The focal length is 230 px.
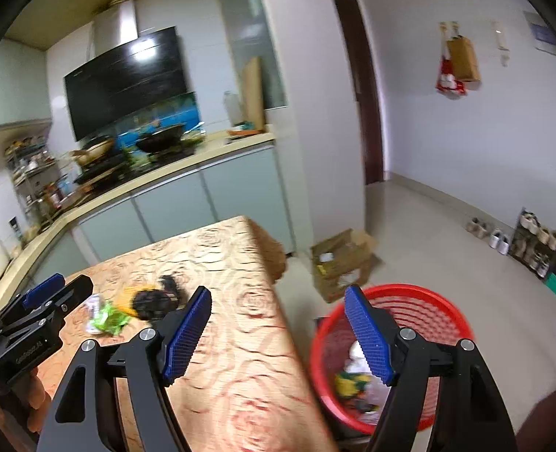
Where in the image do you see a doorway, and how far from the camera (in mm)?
(360, 90), 1723 mm

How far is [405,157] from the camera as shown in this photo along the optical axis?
190.0cm

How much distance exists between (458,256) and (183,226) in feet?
5.34

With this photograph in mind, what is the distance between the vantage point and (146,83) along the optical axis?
1031 mm

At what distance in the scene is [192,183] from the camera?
3.310 feet

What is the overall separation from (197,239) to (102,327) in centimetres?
29.1

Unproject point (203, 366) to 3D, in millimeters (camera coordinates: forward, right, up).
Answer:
(225, -91, -170)

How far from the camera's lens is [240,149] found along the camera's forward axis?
3.406ft

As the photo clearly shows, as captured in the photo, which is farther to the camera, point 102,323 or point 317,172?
point 317,172

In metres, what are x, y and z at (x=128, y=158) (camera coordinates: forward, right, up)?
(1.268, -1.034, 0.477)

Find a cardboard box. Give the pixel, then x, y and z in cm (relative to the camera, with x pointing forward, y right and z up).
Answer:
(342, 259), at (99.4, 29.4, -15.2)

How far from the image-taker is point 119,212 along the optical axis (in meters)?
0.91

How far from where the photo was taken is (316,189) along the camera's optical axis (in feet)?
3.15

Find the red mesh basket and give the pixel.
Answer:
(419, 310)

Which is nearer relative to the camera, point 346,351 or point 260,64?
point 346,351

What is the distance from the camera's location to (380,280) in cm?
111.7

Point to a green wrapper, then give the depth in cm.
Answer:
(107, 318), 27.2 cm

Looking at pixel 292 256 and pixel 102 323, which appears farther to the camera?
pixel 292 256

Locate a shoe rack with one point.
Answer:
[533,241]

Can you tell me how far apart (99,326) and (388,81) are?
8.087 feet

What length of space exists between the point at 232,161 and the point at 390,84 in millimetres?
1748

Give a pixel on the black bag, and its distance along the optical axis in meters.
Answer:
[151, 301], 0.258 meters

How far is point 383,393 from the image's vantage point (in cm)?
20.1
